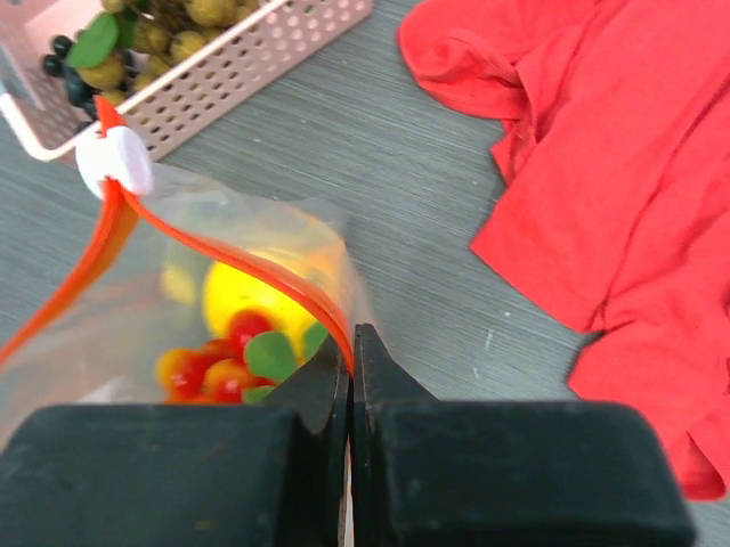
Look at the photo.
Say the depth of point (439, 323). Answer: About 348 mm
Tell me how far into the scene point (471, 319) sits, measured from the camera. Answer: About 347 mm
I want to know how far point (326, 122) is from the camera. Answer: About 377 mm
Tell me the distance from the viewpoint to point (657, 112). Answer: About 321 mm
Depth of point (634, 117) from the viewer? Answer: About 322 mm
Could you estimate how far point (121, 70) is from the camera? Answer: About 309 mm
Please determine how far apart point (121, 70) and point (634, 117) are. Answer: About 367 mm
